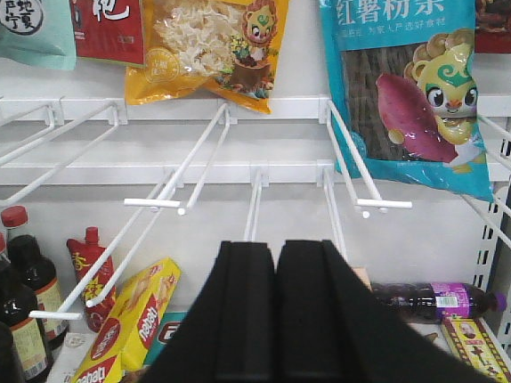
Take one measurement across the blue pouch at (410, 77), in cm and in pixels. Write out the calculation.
Real size ≈ 17.0 cm
Endpoints: (329, 83), (469, 73)
Size in pixels = √((469 - 329)² + (83 - 73)²) = 140 px
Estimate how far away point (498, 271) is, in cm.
75.5
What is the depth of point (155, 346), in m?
0.59
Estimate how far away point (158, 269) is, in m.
0.68
